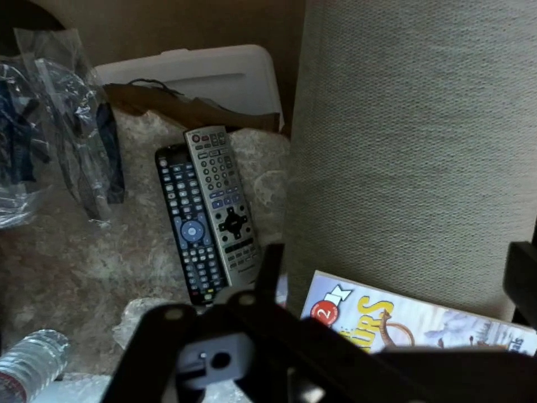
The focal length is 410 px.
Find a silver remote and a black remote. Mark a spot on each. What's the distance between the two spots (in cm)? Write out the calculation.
Silver remote: at (213, 155), depth ≈ 48.5 cm
Black remote: at (205, 277), depth ≈ 50.1 cm
Offset across the image ≈ 14.8 cm
Depth offset = 50.1 − 48.5 = 1.6 cm
Total distance = √(offset across the image² + depth offset²) = √(14.8² + 1.6²) = 14.9 cm
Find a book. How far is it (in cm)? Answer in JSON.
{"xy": [382, 319], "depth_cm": 38.3}
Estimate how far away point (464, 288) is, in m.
0.388
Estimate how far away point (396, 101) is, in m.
0.345
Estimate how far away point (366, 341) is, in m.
0.387
